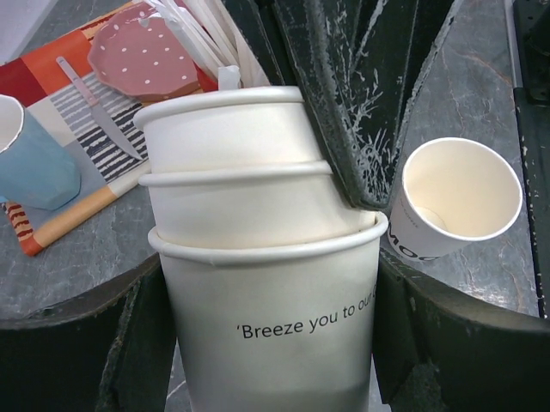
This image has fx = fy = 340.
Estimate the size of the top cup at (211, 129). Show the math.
True span ≈ 4.5 cm
Edge pixels: (145, 135), (309, 122)
Span in pixels = √((309 - 145)² + (135 - 122)²) = 165 px
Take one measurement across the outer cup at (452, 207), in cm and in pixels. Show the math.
True span ≈ 8.8 cm
Edge pixels: (428, 141), (466, 244)
Span in pixels = √((466 - 428)² + (244 - 141)²) = 110 px
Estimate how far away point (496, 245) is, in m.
0.348
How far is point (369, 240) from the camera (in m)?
0.096
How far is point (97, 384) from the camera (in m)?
0.071
